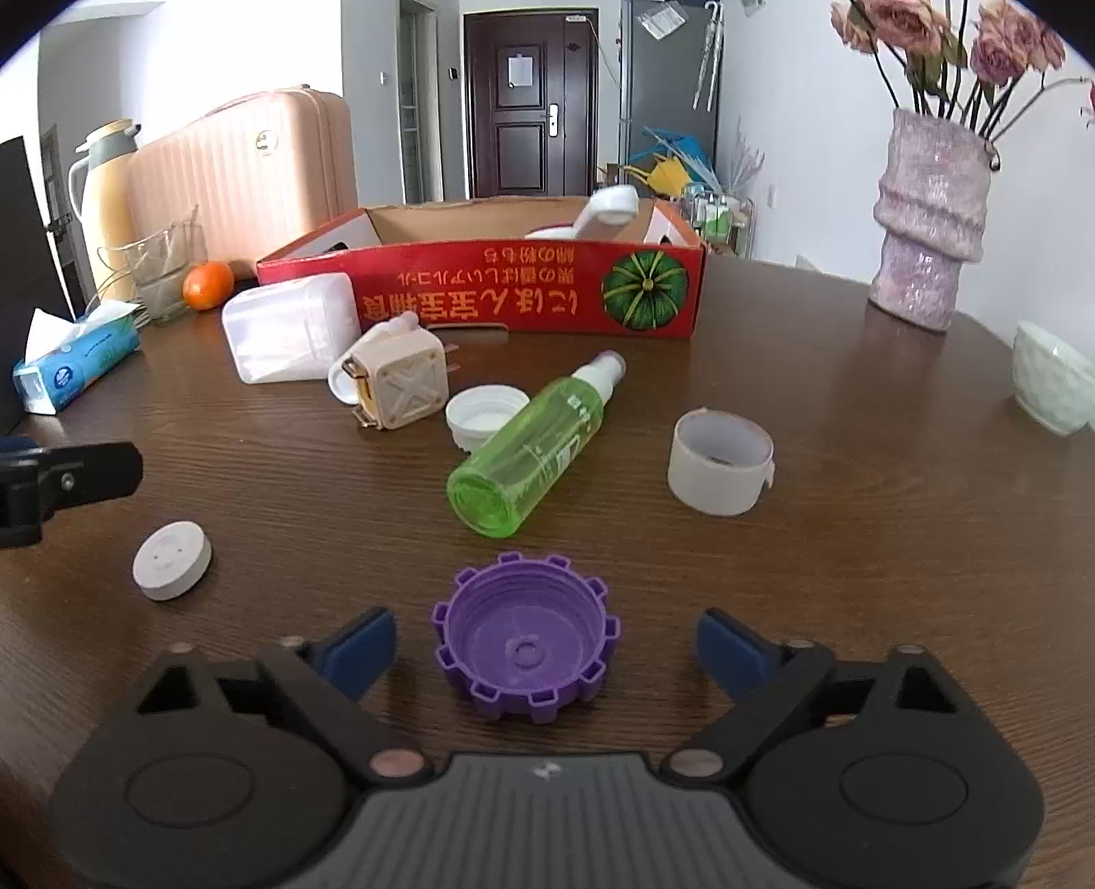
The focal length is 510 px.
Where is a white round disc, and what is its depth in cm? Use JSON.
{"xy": [171, 559], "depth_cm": 17.3}
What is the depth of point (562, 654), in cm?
14.5
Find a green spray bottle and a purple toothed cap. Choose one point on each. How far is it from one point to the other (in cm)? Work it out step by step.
Green spray bottle: at (530, 448), depth ≈ 19.6 cm
Purple toothed cap: at (526, 643), depth ≈ 14.8 cm
Offset in the image plane ≈ 6.2 cm
Depth offset = 19.6 - 14.8 = 4.8 cm
Distance = sqrt(offset in the image plane^2 + depth offset^2) = sqrt(6.2^2 + 4.8^2) = 7.8 cm
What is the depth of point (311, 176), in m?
0.436
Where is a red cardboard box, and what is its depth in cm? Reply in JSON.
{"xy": [520, 301], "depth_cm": 32.7}
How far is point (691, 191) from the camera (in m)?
1.898
